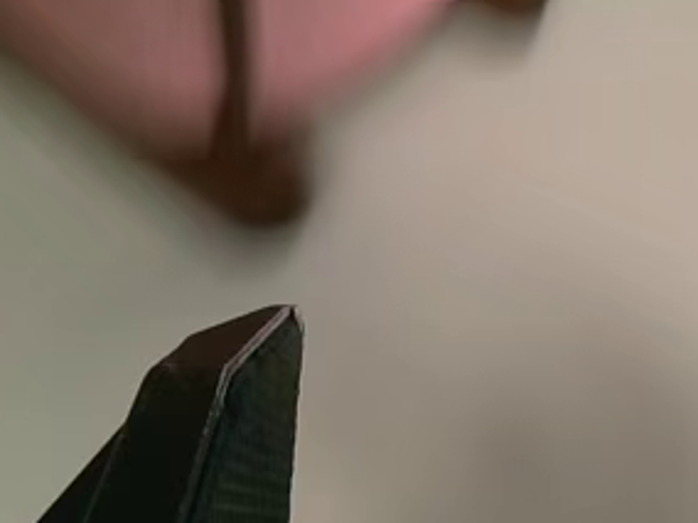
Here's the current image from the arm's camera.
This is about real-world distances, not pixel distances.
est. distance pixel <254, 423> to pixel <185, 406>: 0.8 cm
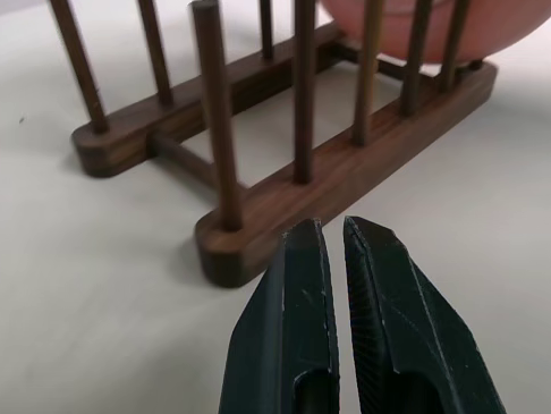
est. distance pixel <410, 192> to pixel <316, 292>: 14.4 cm
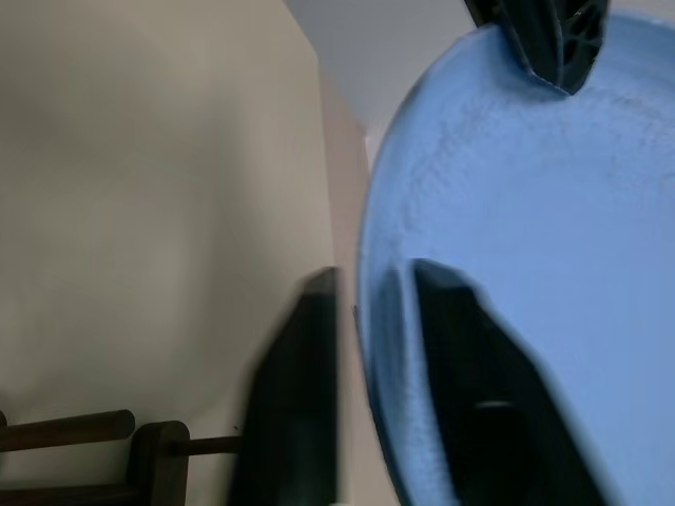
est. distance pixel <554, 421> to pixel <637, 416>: 8.1 cm
